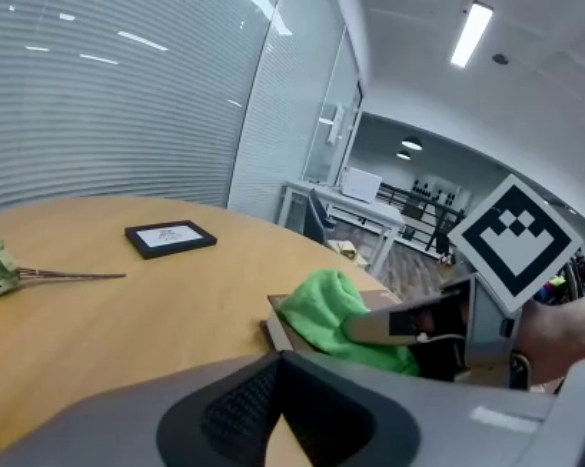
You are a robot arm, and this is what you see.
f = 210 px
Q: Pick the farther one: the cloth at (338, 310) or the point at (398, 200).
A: The point at (398, 200)
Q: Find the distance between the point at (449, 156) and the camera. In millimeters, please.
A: 3766 millimeters
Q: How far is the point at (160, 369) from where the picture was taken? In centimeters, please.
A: 16.1 centimeters
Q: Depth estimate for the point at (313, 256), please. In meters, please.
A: 0.517 meters
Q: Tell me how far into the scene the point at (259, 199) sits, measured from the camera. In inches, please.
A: 60.5 inches
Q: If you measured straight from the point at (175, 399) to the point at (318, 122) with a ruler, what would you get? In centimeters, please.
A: 226.9 centimeters
